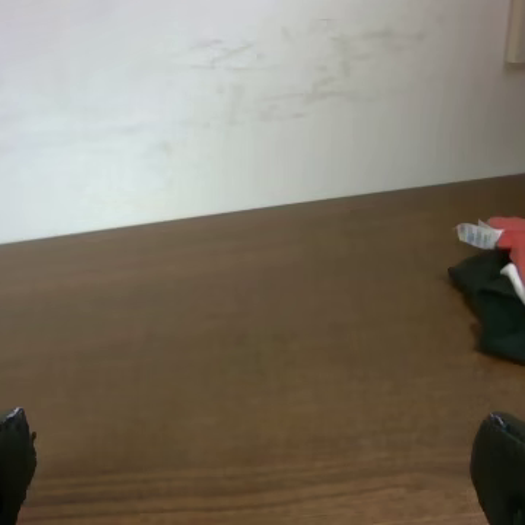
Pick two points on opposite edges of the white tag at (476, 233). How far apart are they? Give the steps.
True span ~ 4.1 cm
Endpoints: (458, 226), (496, 242)
Apparent span = sqrt((496 - 458)**2 + (242 - 226)**2) = 41 px
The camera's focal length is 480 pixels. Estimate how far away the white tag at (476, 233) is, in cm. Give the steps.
Depth = focal length * true span / apparent span = 480 * 4.1 / 41 = 48.0 cm
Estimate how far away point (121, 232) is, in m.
0.611
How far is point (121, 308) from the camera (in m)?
0.455
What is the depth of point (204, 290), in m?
0.465
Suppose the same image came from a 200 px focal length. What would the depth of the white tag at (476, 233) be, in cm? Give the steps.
Depth = focal length * true span / apparent span = 200 * 4.1 / 41 = 20.0 cm
